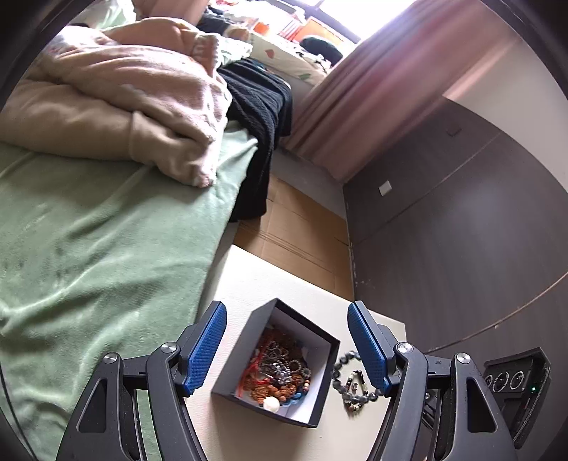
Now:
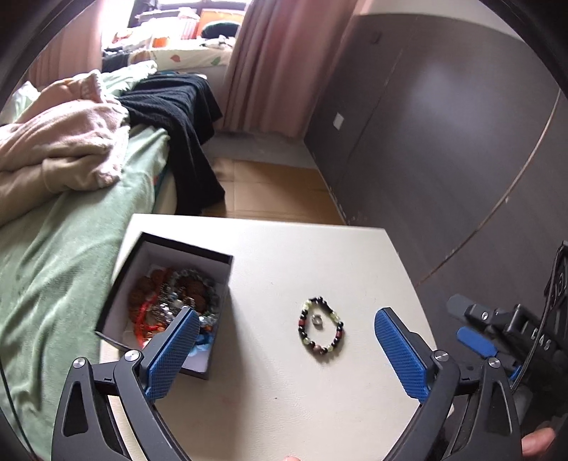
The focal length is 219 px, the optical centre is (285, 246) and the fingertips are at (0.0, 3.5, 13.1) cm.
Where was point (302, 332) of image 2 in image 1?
[346, 394]
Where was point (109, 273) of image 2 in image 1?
[196, 302]
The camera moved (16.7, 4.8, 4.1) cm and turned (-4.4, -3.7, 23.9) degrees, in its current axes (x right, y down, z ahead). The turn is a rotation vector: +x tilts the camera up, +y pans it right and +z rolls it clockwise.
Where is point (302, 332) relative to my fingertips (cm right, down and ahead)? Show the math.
Match in image 1: (346, 394)
Lens distortion: too large to triangulate
Estimated depth ≈ 22.8 cm
Right of the camera ≈ 1.8 cm
Down from the camera ≈ 9.5 cm
From the fingertips = (right, down, depth) − fingertips = (1.8, 9.5, 22.8) − (0.0, 3.5, 13.1) = (1.8, 6.0, 9.7) cm
Between the fingers? no
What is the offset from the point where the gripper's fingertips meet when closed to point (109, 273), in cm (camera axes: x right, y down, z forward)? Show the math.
Match in image 1: (196, 302)
Lens distortion: too large to triangulate
Estimated depth ≈ 21.1 cm
Right of the camera ≈ -22.5 cm
Down from the camera ≈ 3.4 cm
From the fingertips = (right, down, depth) − fingertips = (-22.5, 3.4, 21.1) − (0.0, 3.5, 13.1) = (-22.5, -0.1, 8.0) cm
Between the fingers? no
